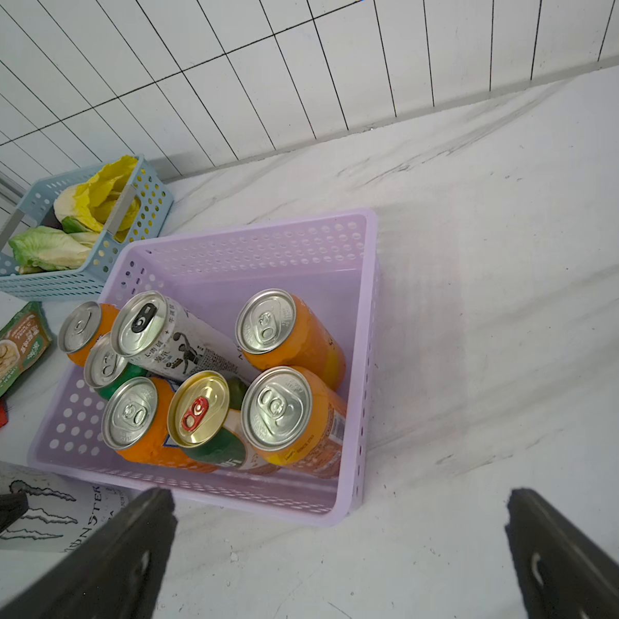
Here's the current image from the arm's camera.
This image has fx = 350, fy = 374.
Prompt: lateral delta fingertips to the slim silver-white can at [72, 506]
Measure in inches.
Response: Left 9.8 in.

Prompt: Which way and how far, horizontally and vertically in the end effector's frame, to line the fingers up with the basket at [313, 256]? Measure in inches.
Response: Left 1.3 in; down 1.7 in.

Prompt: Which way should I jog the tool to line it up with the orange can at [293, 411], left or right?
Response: Left.

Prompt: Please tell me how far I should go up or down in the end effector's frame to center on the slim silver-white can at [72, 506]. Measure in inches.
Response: Down 8.2 in.

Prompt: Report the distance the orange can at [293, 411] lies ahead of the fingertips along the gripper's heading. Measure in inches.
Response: 4.6 in.

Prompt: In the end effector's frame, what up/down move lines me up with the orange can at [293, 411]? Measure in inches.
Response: Down 2.9 in.

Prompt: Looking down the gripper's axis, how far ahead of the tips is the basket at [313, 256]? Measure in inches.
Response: 12.9 in.

